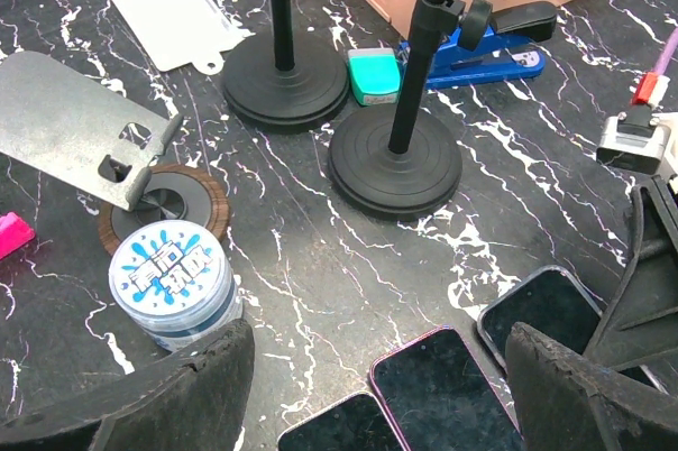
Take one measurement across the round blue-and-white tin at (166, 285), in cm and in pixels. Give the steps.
Real size ~ 6.2 cm
Endpoints: (123, 309), (224, 254)
Size in the image = sqrt((224 - 123)**2 + (309 - 254)**2) = 115 px
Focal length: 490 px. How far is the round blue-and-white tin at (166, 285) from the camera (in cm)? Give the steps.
Depth = focal length * real size / size in the image = 490 * 6.2 / 115 = 26.4 cm
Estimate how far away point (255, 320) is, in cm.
34.1
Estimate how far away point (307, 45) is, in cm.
43.5
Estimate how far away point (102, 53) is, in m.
0.430
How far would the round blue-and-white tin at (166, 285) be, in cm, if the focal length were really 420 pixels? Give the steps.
Depth = focal length * real size / size in the image = 420 * 6.2 / 115 = 22.6 cm
